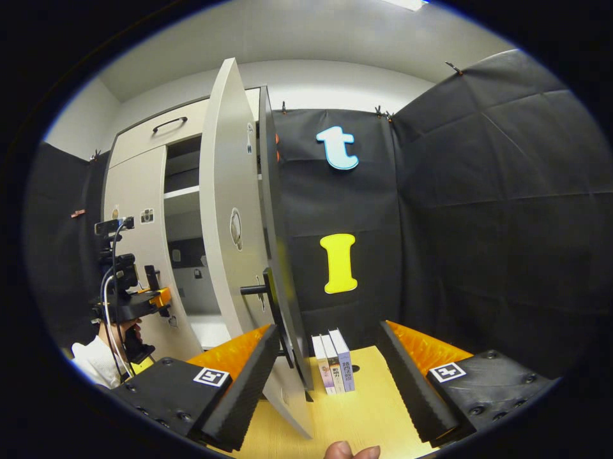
(1) How far away does pixel (444, 267) sit from the point where this was shot? Tell me briefly.
Solution: I'd say 652 mm.
(2) If I drew a straight line from pixel (234, 183) to pixel (444, 267), how long would it be? Tell me briefly.
Solution: Straight line: 785 mm.
(3) How far are pixel (291, 257) and pixel (184, 303) from each other? Tell me briefly.
Solution: About 499 mm apart.
(4) Tell me the depth offset from pixel (150, 258) to pixel (304, 102). Tell me briefly.
Solution: Pixel (304, 102) is farther by 604 mm.
